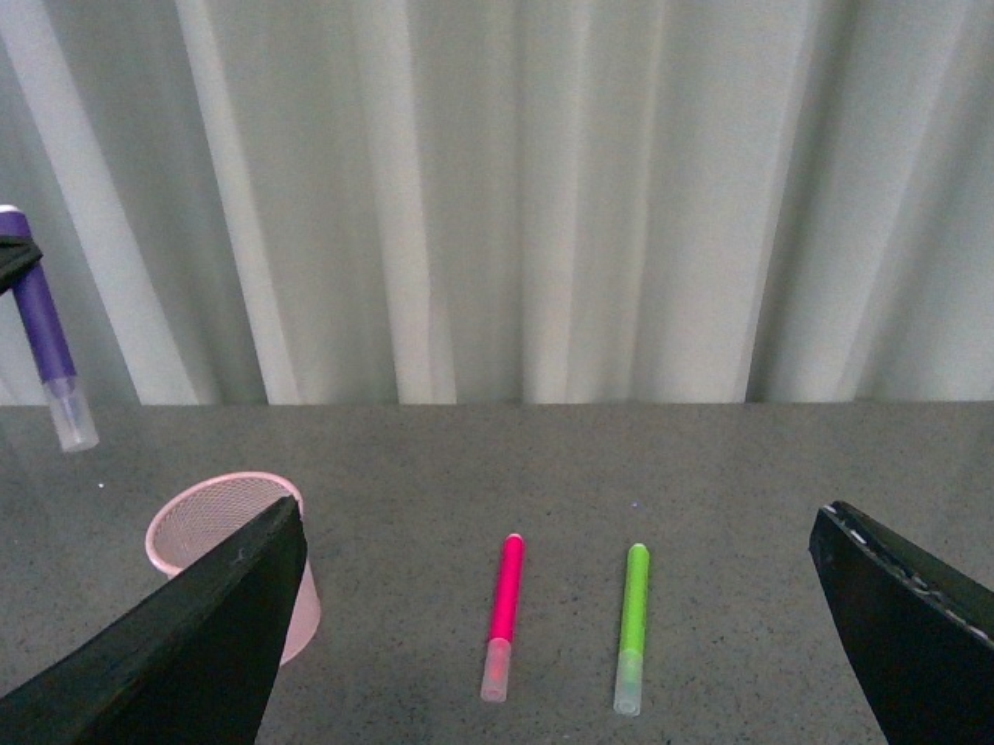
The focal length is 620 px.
* **hand lateral shift for the purple pen @ column 53, row 342:** left 24cm
* **forward fingertip travel left to the purple pen @ column 53, row 342:** 21cm
* **fingertip distance (the green pen @ column 637, row 578):** 37cm
* **end effector to the pink pen @ column 513, row 557 axial:** 26cm
* **the pink cup @ column 198, row 519 left or right of hand:** left
* **jaw tips to the pink cup @ column 198, row 519 forward along the gripper's pointing direction:** 22cm
